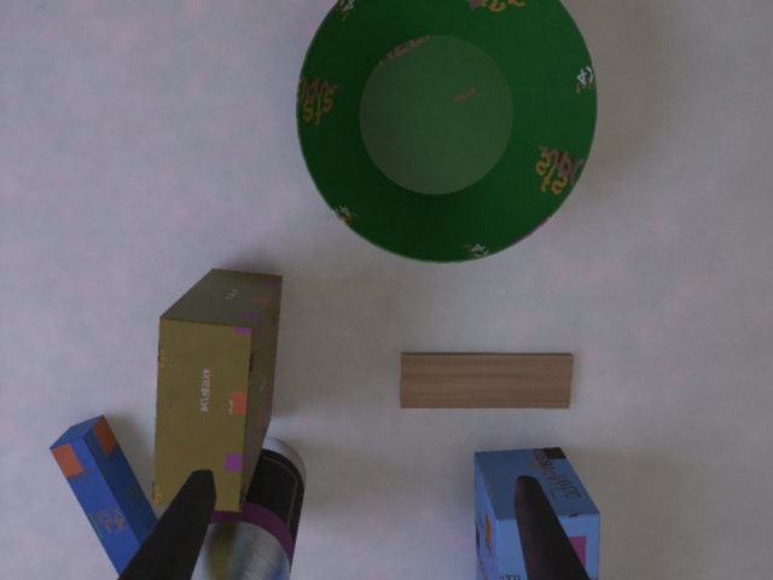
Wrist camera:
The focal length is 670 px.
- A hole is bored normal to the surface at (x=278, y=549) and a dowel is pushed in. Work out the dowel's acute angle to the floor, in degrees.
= 0
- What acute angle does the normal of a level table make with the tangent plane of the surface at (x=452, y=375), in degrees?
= 90
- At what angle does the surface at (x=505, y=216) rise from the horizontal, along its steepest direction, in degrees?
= 61
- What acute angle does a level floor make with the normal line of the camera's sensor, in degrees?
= 76
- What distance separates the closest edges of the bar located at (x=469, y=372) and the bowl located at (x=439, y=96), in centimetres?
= 7
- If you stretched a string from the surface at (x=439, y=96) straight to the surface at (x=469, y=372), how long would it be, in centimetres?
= 15
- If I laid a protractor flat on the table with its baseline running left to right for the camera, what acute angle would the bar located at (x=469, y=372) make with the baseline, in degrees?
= 1
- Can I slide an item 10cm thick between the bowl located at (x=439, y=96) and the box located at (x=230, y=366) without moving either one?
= No
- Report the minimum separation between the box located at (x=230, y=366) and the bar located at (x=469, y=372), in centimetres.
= 7
